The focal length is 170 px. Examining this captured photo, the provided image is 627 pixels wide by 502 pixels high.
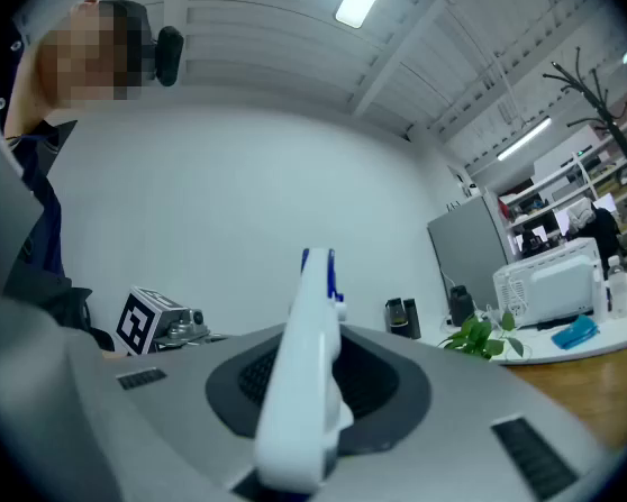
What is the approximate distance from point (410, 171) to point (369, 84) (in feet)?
2.941

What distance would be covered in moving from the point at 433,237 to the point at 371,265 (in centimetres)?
68.8

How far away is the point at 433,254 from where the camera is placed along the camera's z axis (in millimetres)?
1139

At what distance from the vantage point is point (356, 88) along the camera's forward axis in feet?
3.842

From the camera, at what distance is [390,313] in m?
0.785

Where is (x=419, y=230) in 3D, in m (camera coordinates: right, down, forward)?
(0.812, -0.147, 1.158)

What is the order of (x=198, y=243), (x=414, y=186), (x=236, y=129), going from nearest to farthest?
(x=198, y=243) < (x=236, y=129) < (x=414, y=186)

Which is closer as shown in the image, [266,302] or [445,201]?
[266,302]

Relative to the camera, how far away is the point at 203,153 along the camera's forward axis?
76.0 cm

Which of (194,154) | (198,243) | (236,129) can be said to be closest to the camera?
(198,243)

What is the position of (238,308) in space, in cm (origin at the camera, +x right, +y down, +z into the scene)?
(-29.8, 23.0, 63.5)

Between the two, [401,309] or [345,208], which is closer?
[401,309]

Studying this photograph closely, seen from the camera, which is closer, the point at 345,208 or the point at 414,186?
the point at 345,208

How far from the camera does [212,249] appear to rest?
0.661m

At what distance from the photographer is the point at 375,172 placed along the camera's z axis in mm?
1183

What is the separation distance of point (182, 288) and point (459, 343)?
95.2 cm

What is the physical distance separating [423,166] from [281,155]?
1.599 meters

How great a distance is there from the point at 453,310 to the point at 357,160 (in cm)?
118.3

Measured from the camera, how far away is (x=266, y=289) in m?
0.695

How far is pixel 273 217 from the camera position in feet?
2.618

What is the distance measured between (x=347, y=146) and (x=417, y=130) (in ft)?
4.045

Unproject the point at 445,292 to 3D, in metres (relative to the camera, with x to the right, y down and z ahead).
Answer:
(0.996, 0.330, 1.074)

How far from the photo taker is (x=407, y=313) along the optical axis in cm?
79.0
